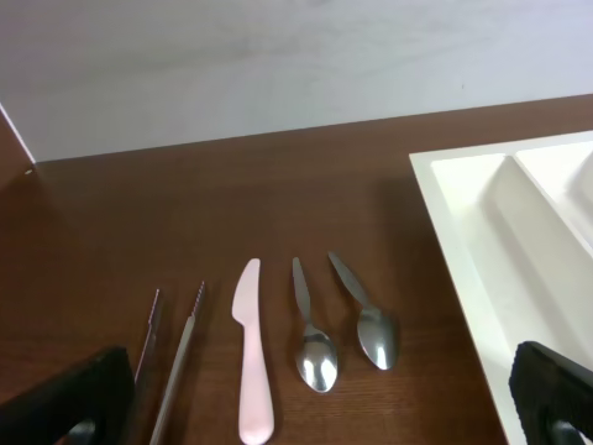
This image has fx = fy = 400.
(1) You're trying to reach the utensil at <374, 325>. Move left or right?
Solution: right
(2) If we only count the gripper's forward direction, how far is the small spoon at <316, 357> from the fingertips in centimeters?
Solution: 13.1 cm from the fingertips.
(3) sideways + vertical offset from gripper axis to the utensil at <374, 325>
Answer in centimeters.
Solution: The sideways and vertical offset from the gripper's axis to the utensil at <374, 325> is 3.6 cm to the right and 11.7 cm down.
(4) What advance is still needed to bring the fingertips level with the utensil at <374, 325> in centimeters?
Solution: Approx. 15.2 cm.
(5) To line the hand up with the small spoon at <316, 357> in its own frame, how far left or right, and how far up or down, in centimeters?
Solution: Move 0.5 cm to the left and 12.7 cm down.
